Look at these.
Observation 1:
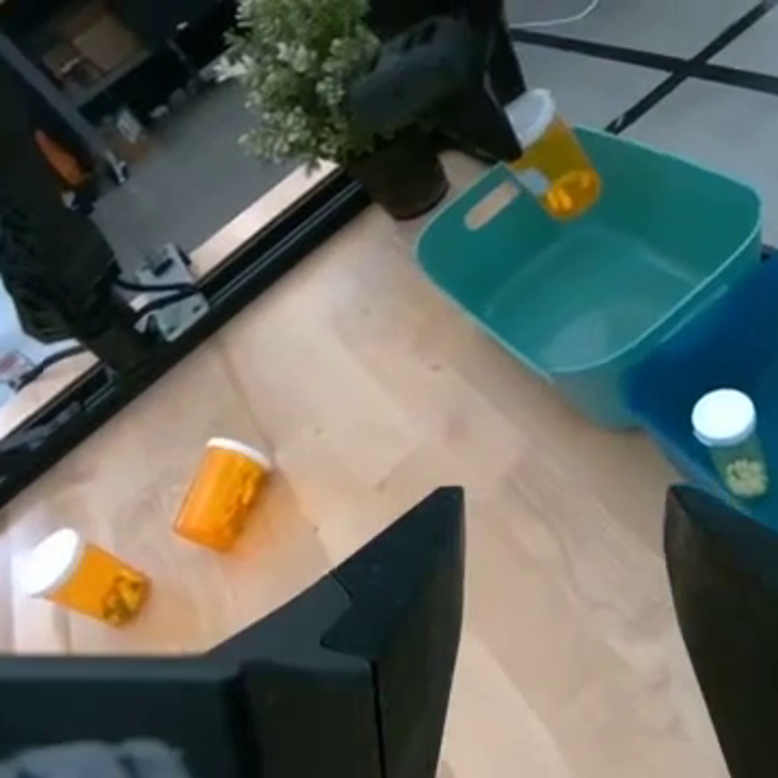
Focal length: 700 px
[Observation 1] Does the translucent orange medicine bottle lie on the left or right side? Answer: right
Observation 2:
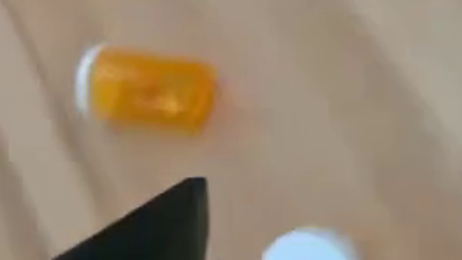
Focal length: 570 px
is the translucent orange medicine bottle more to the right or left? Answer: left
